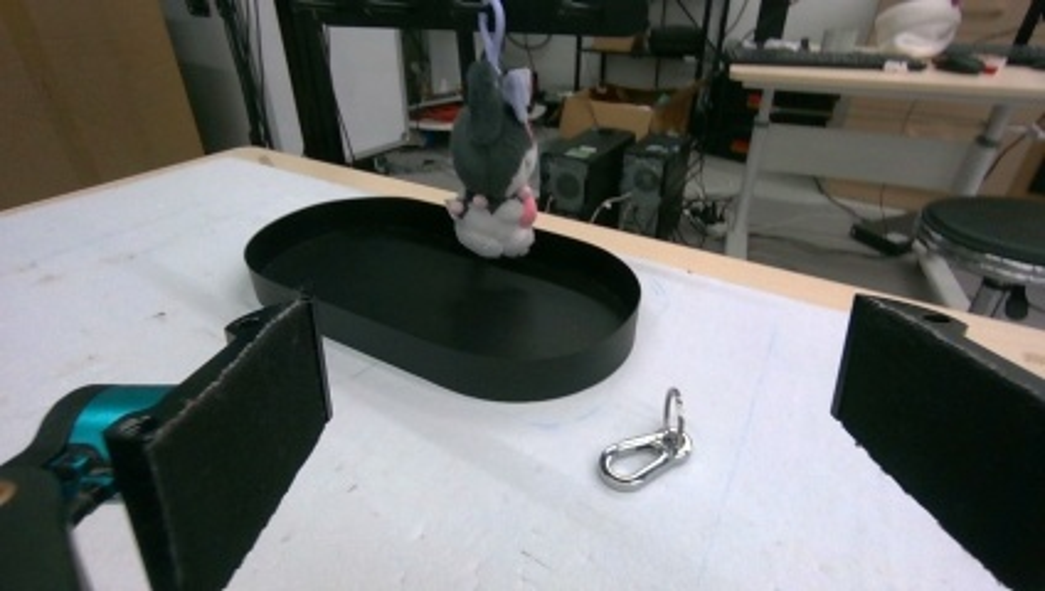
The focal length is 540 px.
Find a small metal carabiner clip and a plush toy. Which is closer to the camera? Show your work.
Small metal carabiner clip: pixel (669, 444), depth ≈ 25.9 cm
Plush toy: pixel (491, 210), depth ≈ 34.8 cm
Depths: 25.9 < 34.8
Closer: small metal carabiner clip
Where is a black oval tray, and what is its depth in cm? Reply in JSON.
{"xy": [508, 328], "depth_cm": 35.1}
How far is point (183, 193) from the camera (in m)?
0.57
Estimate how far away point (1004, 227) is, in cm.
96.6
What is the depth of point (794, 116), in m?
2.05
